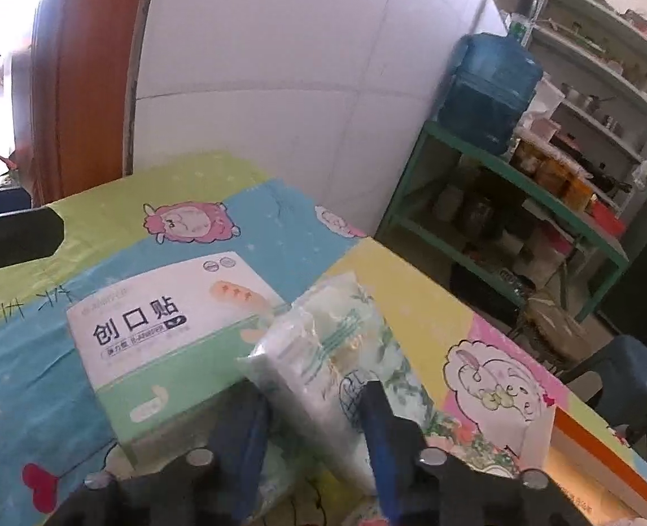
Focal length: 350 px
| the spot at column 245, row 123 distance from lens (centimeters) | 46 |
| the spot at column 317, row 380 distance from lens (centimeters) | 10 |
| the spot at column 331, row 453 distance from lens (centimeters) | 10 |
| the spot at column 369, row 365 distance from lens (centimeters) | 12 |
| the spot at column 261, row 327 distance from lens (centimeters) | 14 |
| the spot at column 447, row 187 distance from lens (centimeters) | 173 |
